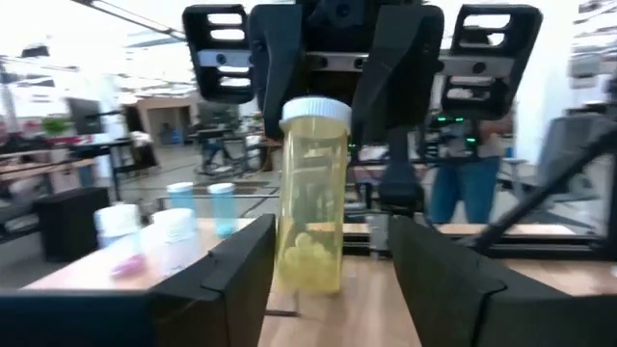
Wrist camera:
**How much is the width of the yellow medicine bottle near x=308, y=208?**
About 0.8 inches

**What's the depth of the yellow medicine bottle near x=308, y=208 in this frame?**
About 4.0 inches

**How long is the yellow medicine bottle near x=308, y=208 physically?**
About 2.6 inches

